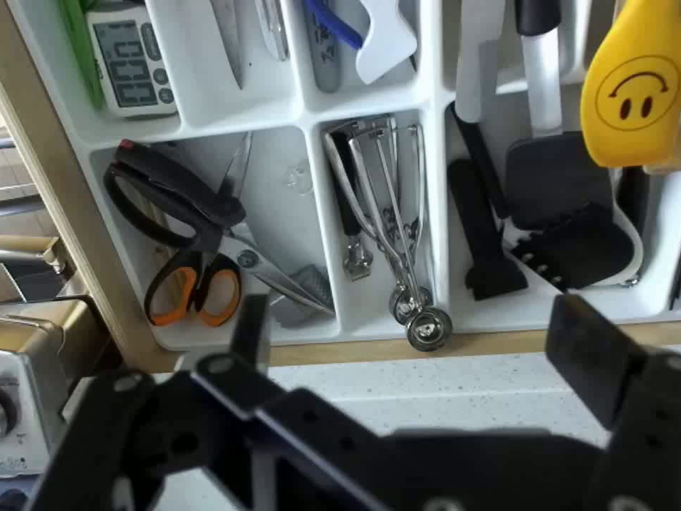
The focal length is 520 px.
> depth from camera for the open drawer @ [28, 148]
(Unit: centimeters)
36.2 centimeters.
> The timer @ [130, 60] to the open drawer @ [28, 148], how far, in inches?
4.0 inches.
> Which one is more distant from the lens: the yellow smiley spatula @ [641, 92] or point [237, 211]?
Point [237, 211].
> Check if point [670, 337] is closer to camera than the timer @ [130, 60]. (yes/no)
No.
